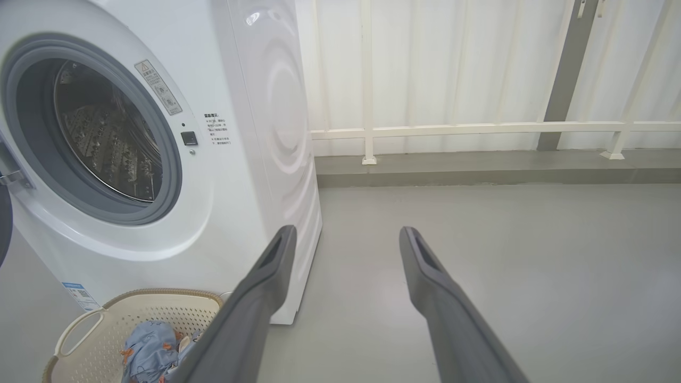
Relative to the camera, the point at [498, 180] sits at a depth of 110 centimetres.
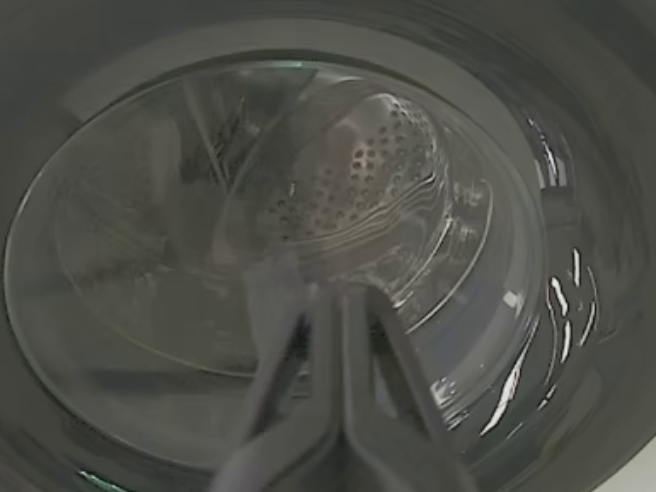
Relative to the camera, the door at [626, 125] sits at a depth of 37 centimetres.
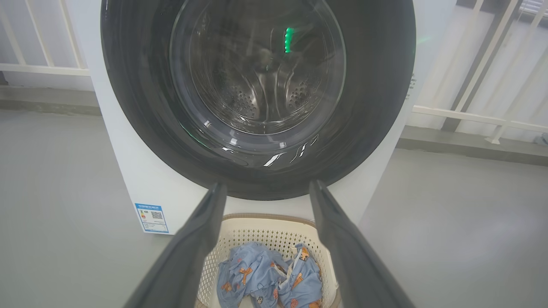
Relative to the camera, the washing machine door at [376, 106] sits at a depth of 34 centimetres.
